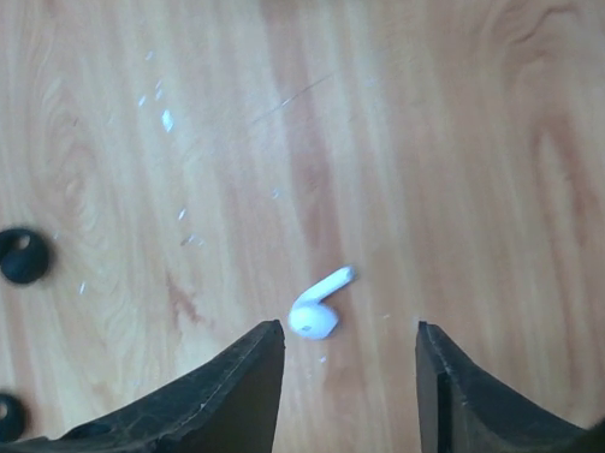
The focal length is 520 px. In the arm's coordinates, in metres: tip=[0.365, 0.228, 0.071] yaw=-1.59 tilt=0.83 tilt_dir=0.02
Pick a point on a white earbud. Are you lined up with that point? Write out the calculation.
White earbud: at (310, 317)
Spot straight below the gripper: (357, 313)
Offset right in the image ≈ -0.017 m
Offset up in the image ≈ 0.000 m
Image right, in the arm's axes = (cos(yaw), sin(yaw)) = (cos(-1.59), sin(-1.59)) = (-0.019, -1.000)
Image up, in the arm's axes = (-sin(yaw), cos(yaw)) = (1.000, -0.019)
Move = offset right × image right + offset up × image up = -0.017 × (-0.019, -1.000) + 0.000 × (1.000, -0.019) = (0.000, 0.017) m
New position = tip + move = (0.365, 0.228) + (0.000, 0.017) = (0.365, 0.245) m
Length of the move = √(0.000² + 0.017²) = 0.017 m
Lined up (within 0.02 m)? 0.017 < 0.02, so yes
